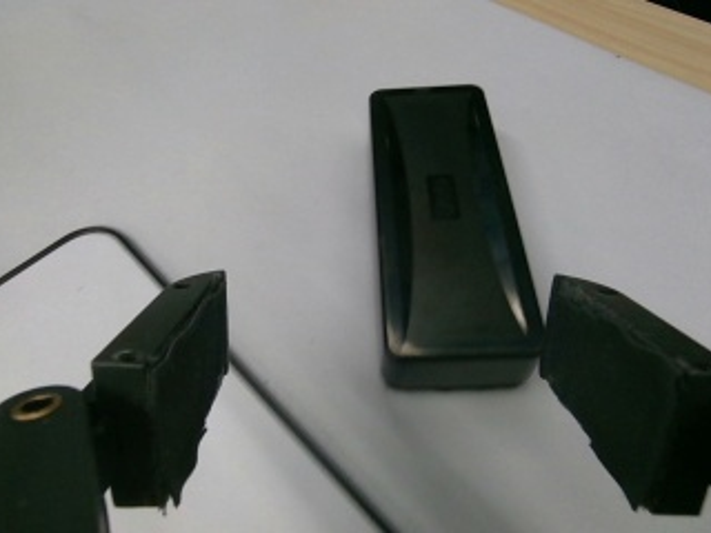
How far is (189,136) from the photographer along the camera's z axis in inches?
9.12

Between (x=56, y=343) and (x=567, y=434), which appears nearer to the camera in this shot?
(x=567, y=434)

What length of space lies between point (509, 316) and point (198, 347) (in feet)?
0.318

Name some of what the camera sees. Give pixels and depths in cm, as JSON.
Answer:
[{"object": "block", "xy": [449, 234], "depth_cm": 15.9}]

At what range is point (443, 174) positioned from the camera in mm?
173

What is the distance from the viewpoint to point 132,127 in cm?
23.8

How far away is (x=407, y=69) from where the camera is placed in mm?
249

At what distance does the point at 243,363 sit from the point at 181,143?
12.2cm

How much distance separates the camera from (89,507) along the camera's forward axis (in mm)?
46

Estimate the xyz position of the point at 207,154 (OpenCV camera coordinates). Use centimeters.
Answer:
(-7.0, -5.3, 22.5)

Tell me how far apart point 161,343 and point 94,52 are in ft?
0.914

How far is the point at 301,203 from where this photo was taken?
0.205 m

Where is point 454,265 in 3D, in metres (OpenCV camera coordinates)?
(0.031, 0.000, 0.153)

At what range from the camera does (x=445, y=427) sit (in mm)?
152

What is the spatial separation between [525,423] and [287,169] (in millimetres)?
140

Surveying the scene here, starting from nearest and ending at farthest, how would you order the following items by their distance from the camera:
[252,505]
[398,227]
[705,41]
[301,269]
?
[252,505] → [398,227] → [301,269] → [705,41]

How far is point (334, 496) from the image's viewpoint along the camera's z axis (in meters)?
0.141
